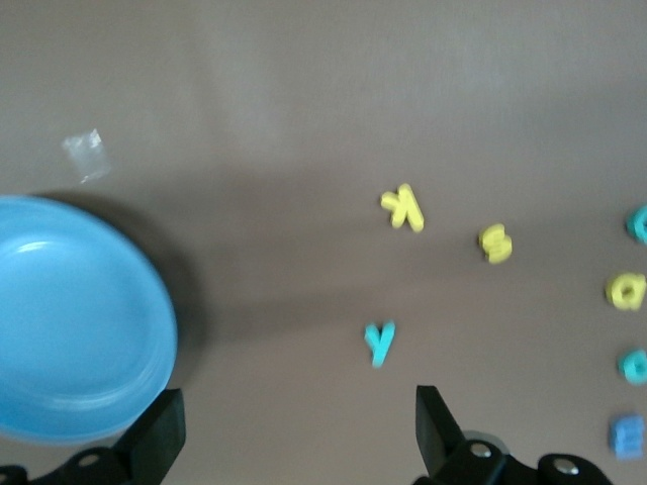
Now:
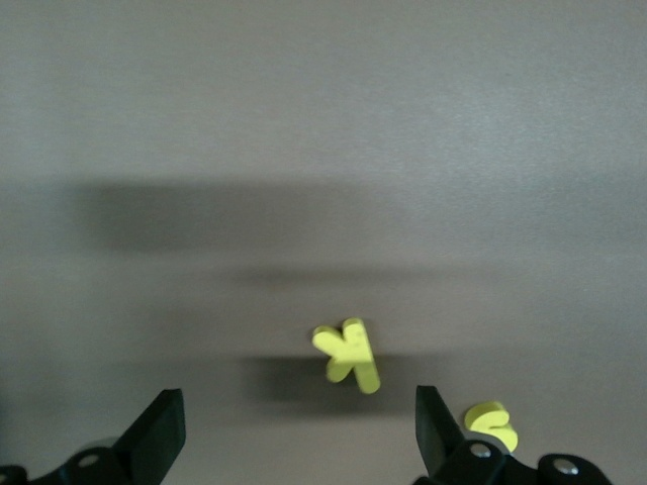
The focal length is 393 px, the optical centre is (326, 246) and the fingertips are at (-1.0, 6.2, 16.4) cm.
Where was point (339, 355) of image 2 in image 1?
[397, 210]
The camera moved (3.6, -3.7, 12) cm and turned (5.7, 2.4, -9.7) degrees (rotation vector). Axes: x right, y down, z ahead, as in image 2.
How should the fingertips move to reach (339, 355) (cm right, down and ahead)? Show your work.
In image 1: (397, 210)
Lens distortion: small
With the camera's turn undone = (397, 210) rotated by (-5.7, -2.4, 9.7) degrees = (382, 260)
Shift in y = 260 - 355 = -95 px
Pixels from centre = 260 - 246 = 14 px
Depth = (focal length * move down - pixels from centre * move ahead) / shift = (393 * (-3.7) - 14 * 12) / (-95) = (-1454.1 - 168) / (-95) = -1622.1 / (-95) = 17.1 cm
Right of the camera = (x - centre x) * depth / focal length = (339 - 326) * 17.1 / 393 = 0.6 cm
Down from the camera = (y - centre y) * depth / focal length = (355 - 246) * 17.1 / 393 = 4.7 cm
Offset = (right, down, depth) - fingertips = (0.6, 4.7, 17.1) - (-1.0, 6.2, 16.4) = (1.6, -1.5, 0.7) cm
Between the fingers? maybe
